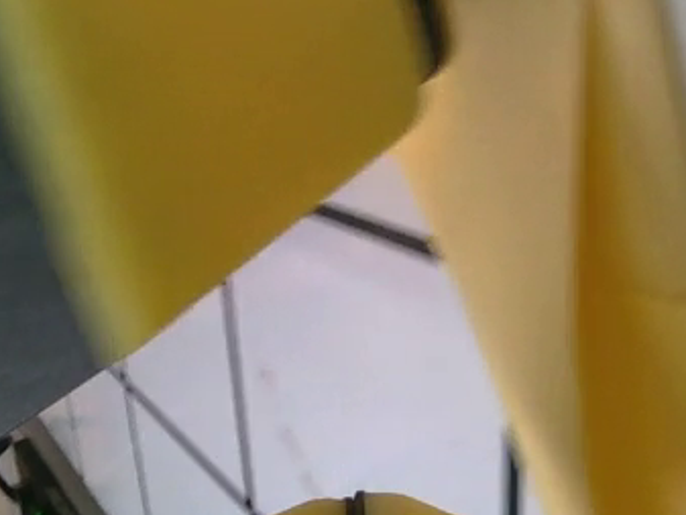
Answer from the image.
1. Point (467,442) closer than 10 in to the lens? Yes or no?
yes
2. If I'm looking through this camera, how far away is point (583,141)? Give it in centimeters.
10.2 cm
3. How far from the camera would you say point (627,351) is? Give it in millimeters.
104 mm
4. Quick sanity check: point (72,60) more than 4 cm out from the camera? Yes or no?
yes
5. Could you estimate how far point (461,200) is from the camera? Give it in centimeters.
12.5 cm
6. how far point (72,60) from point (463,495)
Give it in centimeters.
11.0 cm
